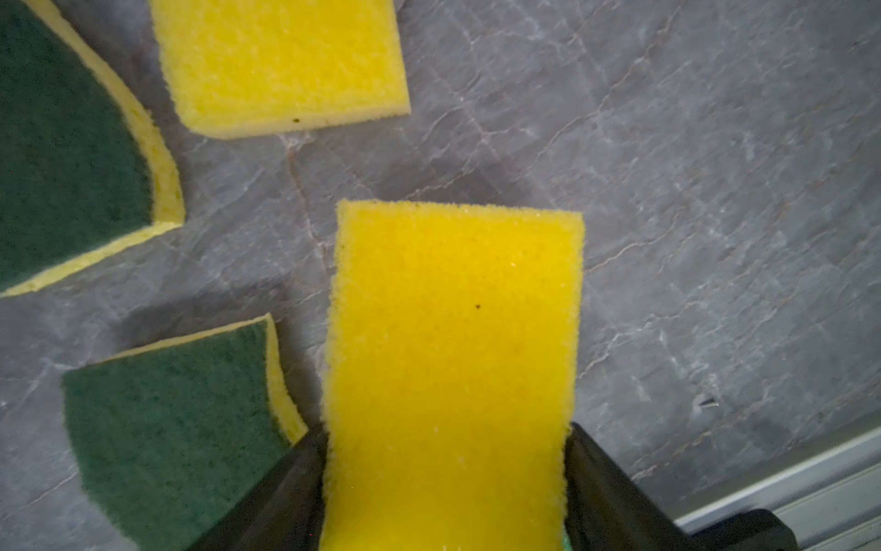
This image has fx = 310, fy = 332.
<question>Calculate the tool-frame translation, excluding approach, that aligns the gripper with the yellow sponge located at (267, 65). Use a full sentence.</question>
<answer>The sideways and vertical offset from the gripper's axis to the yellow sponge located at (267, 65) is 5.3 centimeters left and 9.7 centimeters up.</answer>
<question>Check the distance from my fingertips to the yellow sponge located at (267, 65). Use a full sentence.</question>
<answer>The gap between the jaw tips and the yellow sponge located at (267, 65) is about 11.9 centimeters.</answer>
